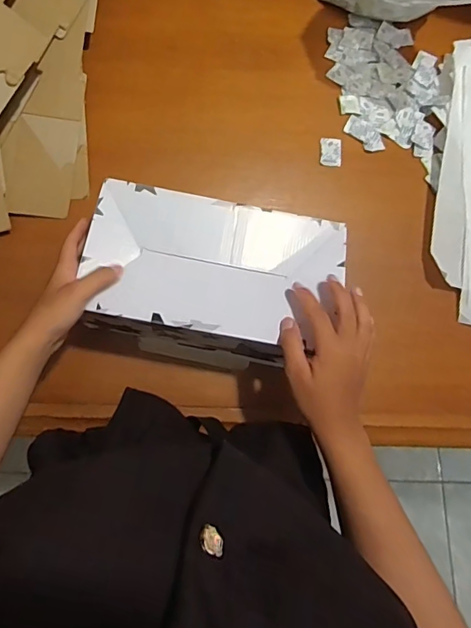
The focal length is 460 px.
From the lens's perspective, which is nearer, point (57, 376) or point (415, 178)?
point (57, 376)

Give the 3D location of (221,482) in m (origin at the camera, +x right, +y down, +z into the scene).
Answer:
(-0.010, 0.093, 0.292)

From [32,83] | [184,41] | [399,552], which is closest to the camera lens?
[399,552]

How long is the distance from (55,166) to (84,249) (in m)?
0.174

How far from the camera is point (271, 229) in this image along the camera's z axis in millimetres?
505

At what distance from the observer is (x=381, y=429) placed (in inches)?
24.05

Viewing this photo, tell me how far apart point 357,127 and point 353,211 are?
127mm

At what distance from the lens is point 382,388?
2.005 ft

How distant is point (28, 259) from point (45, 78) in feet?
0.804

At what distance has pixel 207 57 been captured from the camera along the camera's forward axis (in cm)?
61.0

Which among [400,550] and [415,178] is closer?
[400,550]

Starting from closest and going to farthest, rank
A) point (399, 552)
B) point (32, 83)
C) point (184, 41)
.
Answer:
1. point (399, 552)
2. point (32, 83)
3. point (184, 41)

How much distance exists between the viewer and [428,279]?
623 millimetres

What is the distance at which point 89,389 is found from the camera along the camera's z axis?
0.563 m

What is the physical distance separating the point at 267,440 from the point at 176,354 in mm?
148

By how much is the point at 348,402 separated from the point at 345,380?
0.067 feet

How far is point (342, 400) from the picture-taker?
0.466 meters

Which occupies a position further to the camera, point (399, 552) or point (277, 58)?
point (277, 58)

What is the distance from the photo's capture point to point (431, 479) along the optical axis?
54.52 inches

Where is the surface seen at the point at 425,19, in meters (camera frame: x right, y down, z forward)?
(0.295, -0.459, 0.658)

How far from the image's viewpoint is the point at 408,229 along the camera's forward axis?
62.0 centimetres

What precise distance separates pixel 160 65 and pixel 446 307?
0.506m

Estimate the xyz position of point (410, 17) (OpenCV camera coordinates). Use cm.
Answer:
(26.5, -44.8, 63.7)
